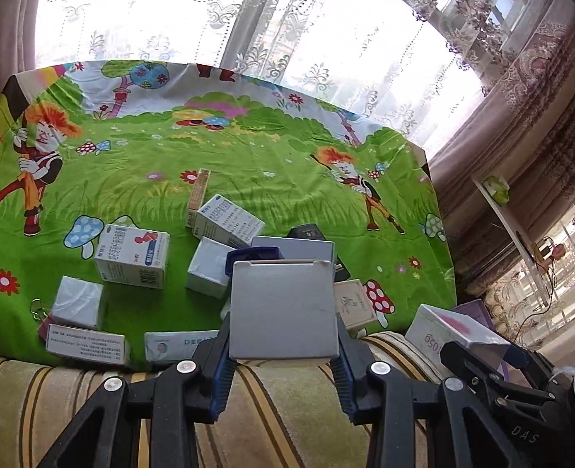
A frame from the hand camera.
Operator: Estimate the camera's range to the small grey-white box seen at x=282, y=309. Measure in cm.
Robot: about 9.2cm
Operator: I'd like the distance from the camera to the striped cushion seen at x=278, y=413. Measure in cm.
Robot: about 13.9cm
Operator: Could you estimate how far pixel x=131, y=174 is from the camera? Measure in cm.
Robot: about 30.5cm
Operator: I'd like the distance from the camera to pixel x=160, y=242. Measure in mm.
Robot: about 214mm
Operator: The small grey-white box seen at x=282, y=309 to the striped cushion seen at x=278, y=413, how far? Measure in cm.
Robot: about 10.2cm
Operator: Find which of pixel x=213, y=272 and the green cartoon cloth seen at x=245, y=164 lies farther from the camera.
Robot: the green cartoon cloth seen at x=245, y=164
